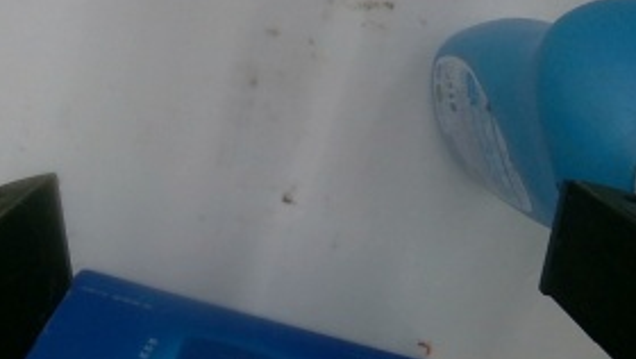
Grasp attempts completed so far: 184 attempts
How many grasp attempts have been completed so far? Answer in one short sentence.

So far, 184 grasp attempts have been completed.

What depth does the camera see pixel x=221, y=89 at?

30.1 centimetres

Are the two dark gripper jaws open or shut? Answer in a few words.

Open, with a wide gap

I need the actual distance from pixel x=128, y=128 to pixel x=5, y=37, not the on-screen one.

9.9 centimetres

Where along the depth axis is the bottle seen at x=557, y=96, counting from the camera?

15.0 centimetres

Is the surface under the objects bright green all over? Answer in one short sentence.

No, the surface is whitish grey with some small dark specks on it.

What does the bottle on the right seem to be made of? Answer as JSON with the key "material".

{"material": "plastic"}

